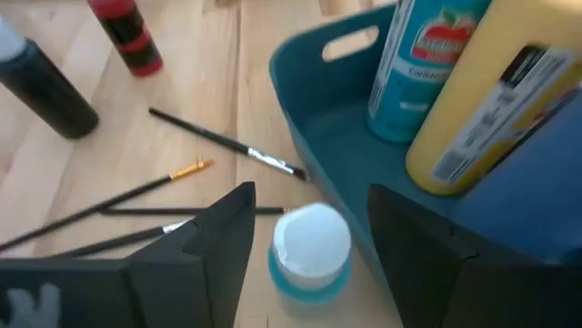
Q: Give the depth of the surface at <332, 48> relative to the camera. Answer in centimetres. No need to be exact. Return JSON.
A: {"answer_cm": 30}
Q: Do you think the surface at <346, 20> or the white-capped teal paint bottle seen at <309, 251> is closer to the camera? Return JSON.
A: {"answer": "white-capped teal paint bottle seen at <309, 251>"}
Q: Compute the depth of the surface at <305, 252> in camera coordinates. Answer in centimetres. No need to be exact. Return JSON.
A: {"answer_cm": 10}
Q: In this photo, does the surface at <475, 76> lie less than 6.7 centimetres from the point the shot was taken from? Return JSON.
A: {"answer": false}
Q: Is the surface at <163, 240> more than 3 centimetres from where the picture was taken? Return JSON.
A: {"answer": true}
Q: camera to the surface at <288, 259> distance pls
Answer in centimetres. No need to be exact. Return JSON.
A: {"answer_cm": 10}
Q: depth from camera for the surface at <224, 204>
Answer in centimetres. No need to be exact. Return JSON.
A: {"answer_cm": 8}
